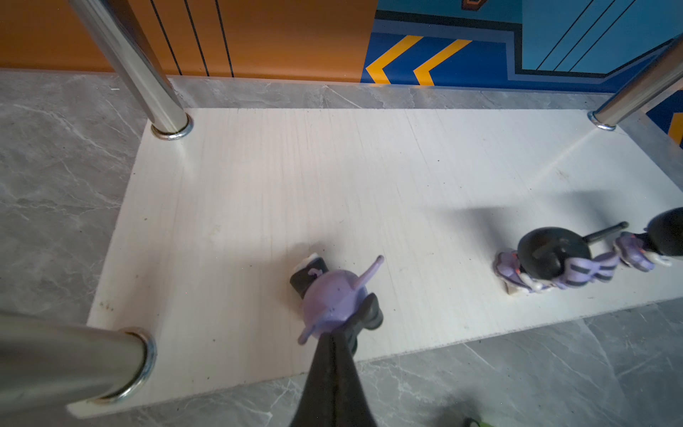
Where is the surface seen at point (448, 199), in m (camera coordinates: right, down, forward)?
(0.096, -0.007, 0.198)

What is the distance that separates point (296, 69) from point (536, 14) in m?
0.365

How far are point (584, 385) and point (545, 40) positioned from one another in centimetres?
45.7

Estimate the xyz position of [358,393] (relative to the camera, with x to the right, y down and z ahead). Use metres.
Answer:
(0.007, 0.046, 0.063)

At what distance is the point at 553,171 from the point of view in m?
0.230

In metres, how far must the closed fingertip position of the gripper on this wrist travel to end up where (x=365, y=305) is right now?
0.024

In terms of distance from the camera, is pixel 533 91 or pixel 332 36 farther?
pixel 533 91

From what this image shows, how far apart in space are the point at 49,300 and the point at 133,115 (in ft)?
0.642

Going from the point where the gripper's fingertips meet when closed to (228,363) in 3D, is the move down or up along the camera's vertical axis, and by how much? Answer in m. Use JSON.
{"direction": "down", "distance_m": 0.026}

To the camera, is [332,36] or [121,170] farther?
[332,36]

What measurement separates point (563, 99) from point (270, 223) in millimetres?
550

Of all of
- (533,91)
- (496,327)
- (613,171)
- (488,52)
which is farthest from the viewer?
(533,91)

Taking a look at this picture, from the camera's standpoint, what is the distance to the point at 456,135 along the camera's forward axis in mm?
237

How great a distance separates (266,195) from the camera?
0.584 ft

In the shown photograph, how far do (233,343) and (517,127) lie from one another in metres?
0.318

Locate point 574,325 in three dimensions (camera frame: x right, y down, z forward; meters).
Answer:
(0.231, 0.105, 0.229)

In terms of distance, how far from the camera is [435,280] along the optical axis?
0.538 feet

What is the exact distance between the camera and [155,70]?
0.162 m

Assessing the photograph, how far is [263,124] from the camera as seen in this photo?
212mm

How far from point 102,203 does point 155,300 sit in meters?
0.157

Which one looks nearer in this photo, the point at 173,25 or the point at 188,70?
the point at 173,25

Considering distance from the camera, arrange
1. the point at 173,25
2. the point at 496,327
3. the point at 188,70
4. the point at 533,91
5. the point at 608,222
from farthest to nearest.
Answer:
the point at 533,91
the point at 188,70
the point at 173,25
the point at 608,222
the point at 496,327

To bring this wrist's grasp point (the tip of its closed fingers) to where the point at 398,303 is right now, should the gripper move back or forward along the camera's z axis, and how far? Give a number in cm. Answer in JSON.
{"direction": "forward", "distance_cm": 5.9}

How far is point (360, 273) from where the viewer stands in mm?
159

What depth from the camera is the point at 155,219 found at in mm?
159

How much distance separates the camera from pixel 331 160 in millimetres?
202

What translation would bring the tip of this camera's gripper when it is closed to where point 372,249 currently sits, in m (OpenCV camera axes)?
(0.029, -0.024, 0.074)
